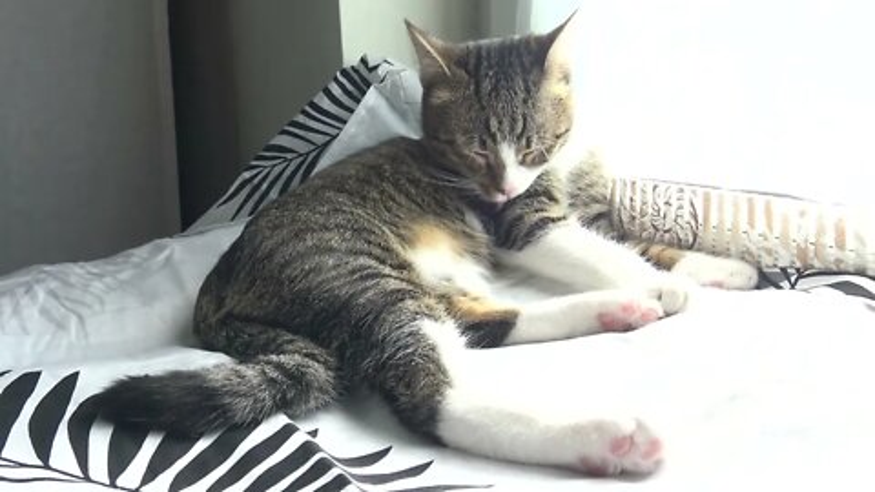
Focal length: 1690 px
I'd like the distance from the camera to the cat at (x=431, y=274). About 3.9 ft.
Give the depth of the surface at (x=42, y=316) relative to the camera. About 3.9 ft.
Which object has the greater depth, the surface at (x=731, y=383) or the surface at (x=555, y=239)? The surface at (x=555, y=239).
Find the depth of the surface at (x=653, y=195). About 4.1 ft.
